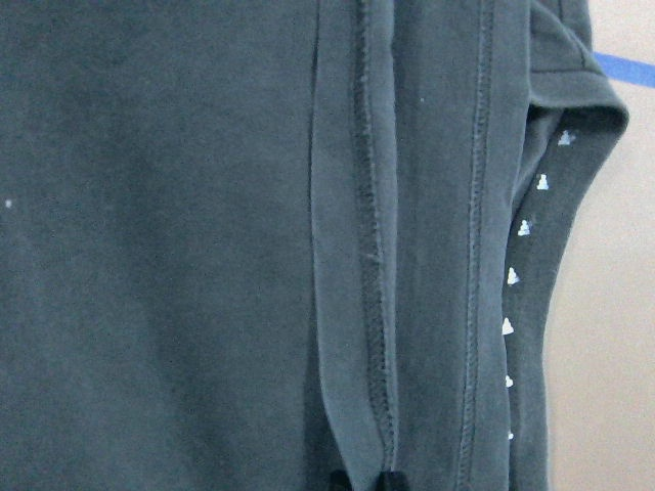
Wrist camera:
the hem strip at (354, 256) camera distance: 0.16 m.
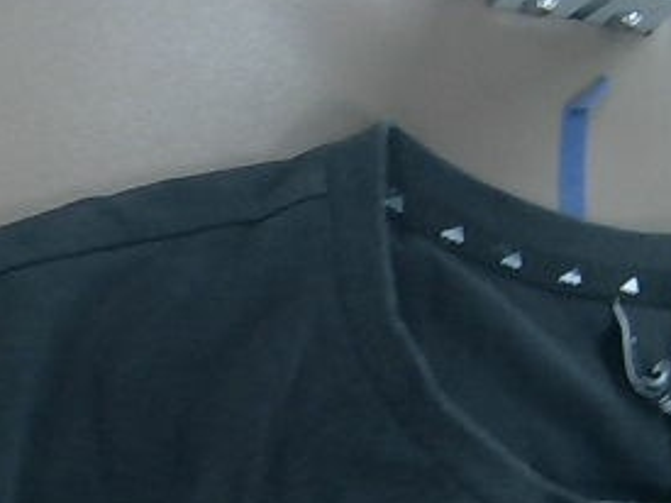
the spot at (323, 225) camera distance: 0.32 m.
